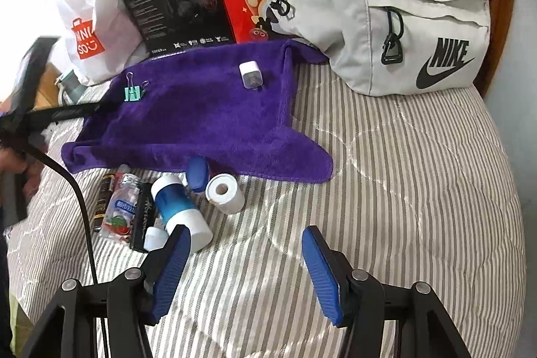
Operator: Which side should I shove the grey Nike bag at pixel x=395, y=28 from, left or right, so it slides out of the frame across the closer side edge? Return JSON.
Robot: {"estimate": "left"}
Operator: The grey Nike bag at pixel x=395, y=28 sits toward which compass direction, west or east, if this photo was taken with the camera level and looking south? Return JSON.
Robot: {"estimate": "west"}
